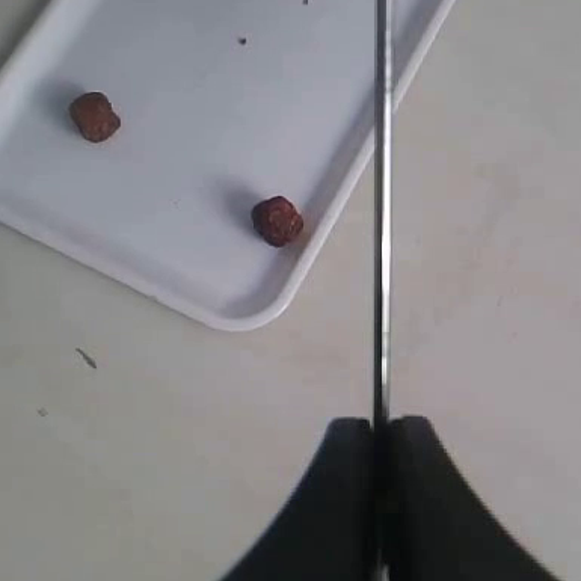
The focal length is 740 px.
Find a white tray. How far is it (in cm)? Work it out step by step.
Location: (231, 122)
Edges: (51, 6), (362, 168)
Span in the image = sqrt((362 - 51)^2 + (168 - 6)^2) = 351 px
Physical span: about 19.4 cm
Distance from the camera = focal length * physical span / span in the image = 740 * 19.4 / 351 = 40.9 cm
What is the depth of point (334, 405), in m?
0.371
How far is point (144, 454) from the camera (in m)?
0.363
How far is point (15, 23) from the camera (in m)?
0.418
